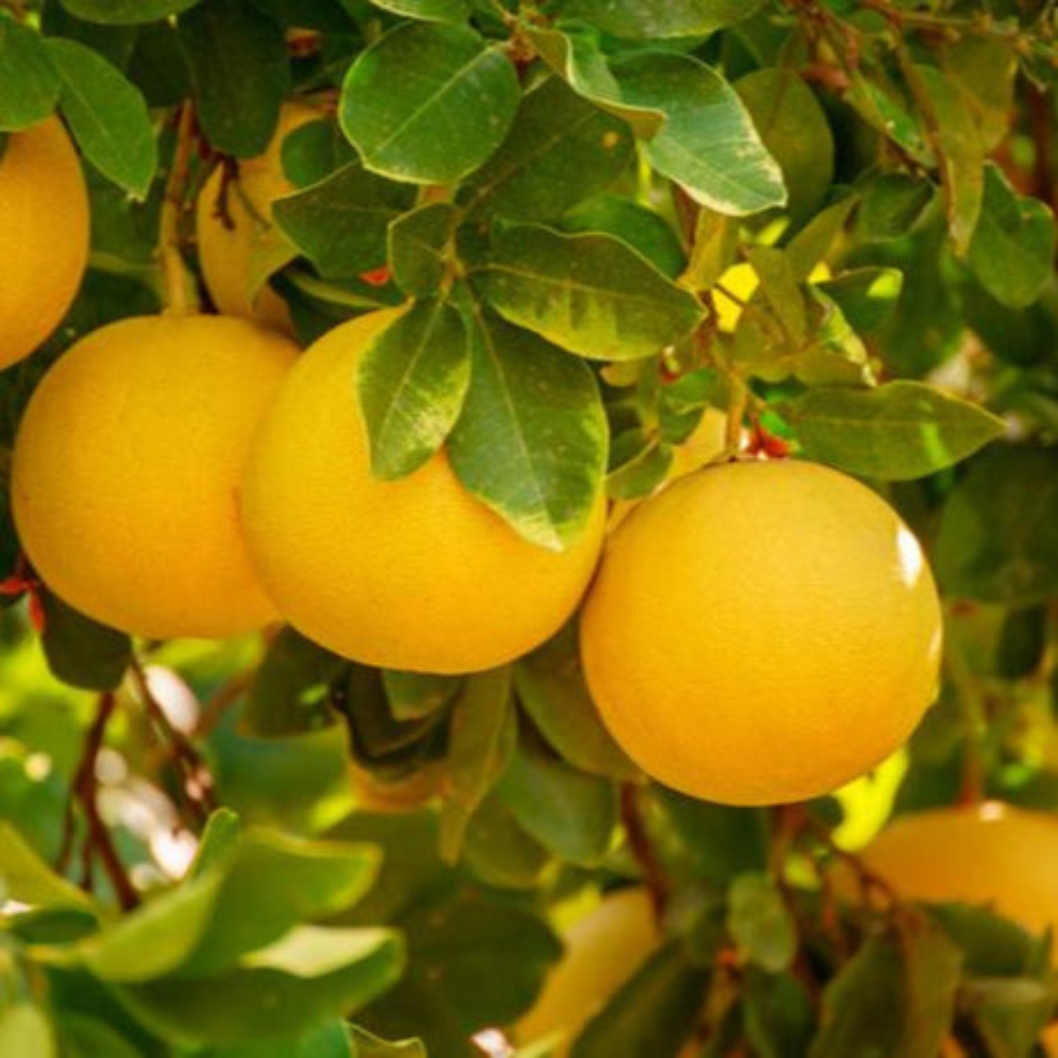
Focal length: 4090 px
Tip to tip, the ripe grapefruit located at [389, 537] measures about 0.11 m.
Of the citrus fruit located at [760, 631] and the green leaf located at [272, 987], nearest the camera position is the green leaf.
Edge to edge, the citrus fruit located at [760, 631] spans 0.11 m.
